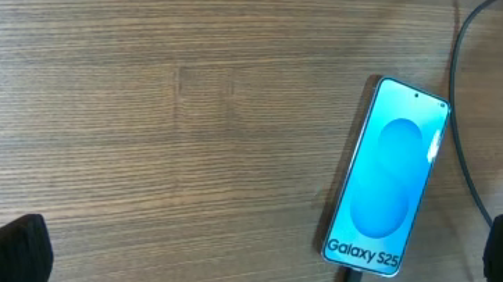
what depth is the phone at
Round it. About 35 centimetres from the camera.
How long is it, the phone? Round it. I make the phone about 15 centimetres.
